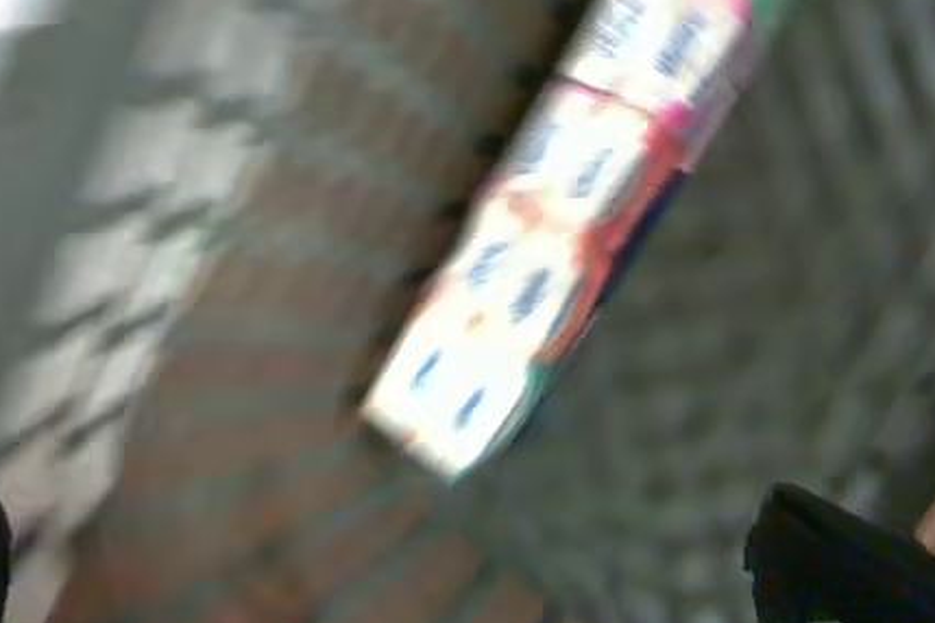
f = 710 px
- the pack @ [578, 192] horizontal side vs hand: Right.
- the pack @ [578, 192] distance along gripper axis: 7.7 in.
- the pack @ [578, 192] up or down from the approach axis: Down.
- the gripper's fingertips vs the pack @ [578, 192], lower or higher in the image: Lower.
